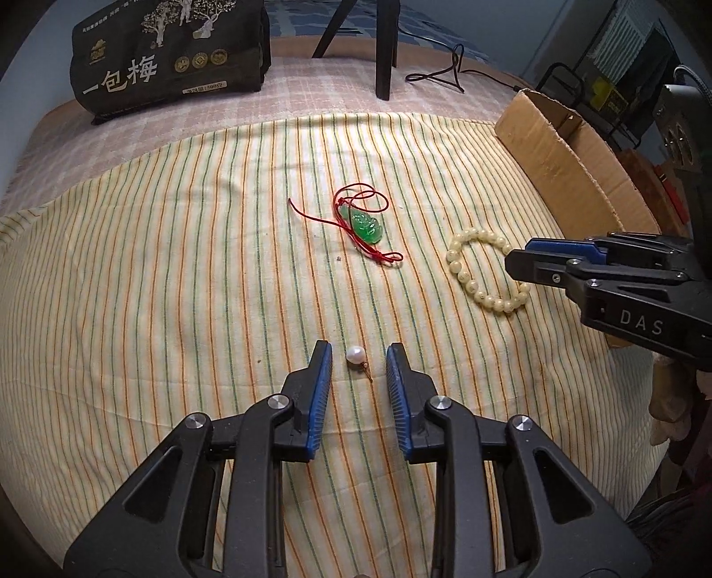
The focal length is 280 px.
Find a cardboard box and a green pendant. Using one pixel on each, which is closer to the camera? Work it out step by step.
Cardboard box: at (537, 131), depth ~ 17.7 cm
Green pendant: at (367, 225), depth ~ 15.7 cm
Depths: 15.7 < 17.7
Answer: green pendant
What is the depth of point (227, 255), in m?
0.14
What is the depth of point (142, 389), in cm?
9.9
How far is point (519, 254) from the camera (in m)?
0.14
